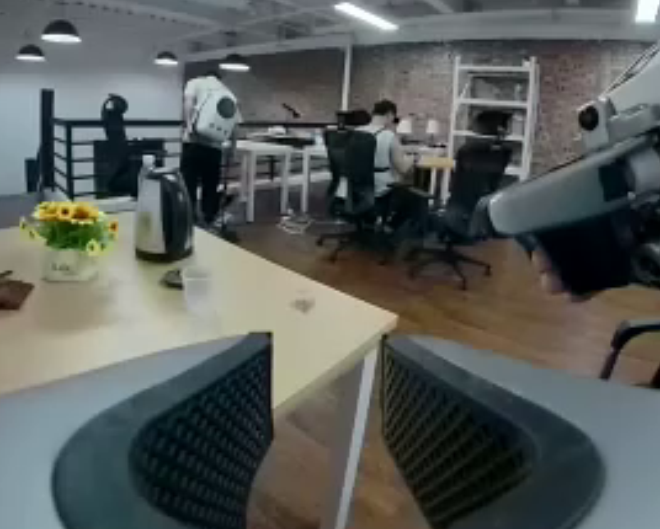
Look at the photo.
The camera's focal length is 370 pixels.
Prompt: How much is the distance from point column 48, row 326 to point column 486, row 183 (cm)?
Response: 243.3 cm

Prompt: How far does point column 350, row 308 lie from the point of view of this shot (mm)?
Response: 778 mm

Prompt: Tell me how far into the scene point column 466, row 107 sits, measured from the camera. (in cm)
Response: 452.5 cm

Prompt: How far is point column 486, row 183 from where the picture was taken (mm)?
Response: 2349 mm

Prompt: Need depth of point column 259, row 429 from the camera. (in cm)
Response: 10.7 cm

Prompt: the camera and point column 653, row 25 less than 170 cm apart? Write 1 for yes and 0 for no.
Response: 0

